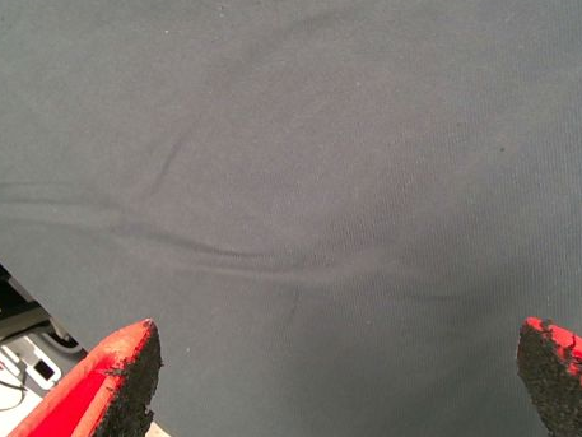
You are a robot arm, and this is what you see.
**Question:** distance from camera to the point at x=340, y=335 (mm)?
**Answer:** 201 millimetres or so.

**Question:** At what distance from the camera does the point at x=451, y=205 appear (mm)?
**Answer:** 184 millimetres or so.

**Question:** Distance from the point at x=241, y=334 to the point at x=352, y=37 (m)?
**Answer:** Around 0.127 metres, point to point.

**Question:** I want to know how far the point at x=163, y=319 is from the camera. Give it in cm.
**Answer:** About 21.5 centimetres.

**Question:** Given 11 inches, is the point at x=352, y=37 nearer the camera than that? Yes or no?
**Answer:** yes

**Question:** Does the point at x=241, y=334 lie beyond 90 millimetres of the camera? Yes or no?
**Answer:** yes

